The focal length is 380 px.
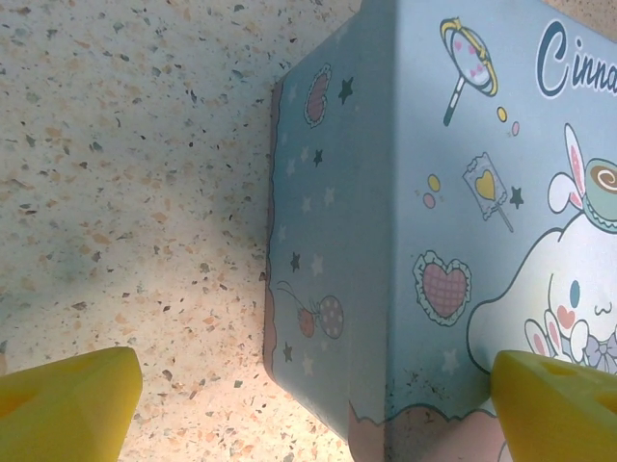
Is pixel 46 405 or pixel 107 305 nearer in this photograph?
pixel 46 405

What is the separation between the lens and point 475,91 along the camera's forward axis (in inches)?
3.51

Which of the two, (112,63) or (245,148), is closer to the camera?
(112,63)

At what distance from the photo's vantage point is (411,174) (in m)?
0.08

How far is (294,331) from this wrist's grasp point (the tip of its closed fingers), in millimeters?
26

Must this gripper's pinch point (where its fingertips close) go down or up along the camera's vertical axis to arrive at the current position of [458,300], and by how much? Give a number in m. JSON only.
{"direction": "up", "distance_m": 0.018}

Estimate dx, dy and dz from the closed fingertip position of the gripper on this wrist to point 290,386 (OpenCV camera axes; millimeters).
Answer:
(-7, 17, 29)

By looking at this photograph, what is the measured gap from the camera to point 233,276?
0.453 feet

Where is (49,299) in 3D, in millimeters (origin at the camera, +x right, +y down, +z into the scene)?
(-77, 21, 111)

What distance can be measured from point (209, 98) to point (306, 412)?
5.01 inches

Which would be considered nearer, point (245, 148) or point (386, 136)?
point (386, 136)

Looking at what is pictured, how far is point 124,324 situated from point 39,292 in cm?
2.6

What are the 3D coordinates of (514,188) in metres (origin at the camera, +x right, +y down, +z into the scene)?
(0.053, -0.011, 0.096)

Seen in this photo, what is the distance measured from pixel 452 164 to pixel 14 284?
124 millimetres

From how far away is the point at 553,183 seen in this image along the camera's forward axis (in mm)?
105

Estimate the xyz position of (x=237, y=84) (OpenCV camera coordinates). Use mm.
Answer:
(-27, -55, 140)

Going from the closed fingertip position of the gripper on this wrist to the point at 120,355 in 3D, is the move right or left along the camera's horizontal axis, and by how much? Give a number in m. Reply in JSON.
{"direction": "left", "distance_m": 0.045}

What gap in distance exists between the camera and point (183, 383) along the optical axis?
0.13 meters

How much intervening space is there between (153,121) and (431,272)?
0.10 meters

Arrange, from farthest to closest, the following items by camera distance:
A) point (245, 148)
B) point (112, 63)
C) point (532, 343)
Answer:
point (245, 148) → point (112, 63) → point (532, 343)

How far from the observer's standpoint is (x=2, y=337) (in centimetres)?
10.6

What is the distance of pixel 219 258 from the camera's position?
136 mm

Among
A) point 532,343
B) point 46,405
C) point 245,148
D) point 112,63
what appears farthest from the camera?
point 245,148

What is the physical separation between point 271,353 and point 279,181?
6.3 centimetres

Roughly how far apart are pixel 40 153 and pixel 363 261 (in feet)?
0.33

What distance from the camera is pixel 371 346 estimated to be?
0.08m

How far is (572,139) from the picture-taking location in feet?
0.36
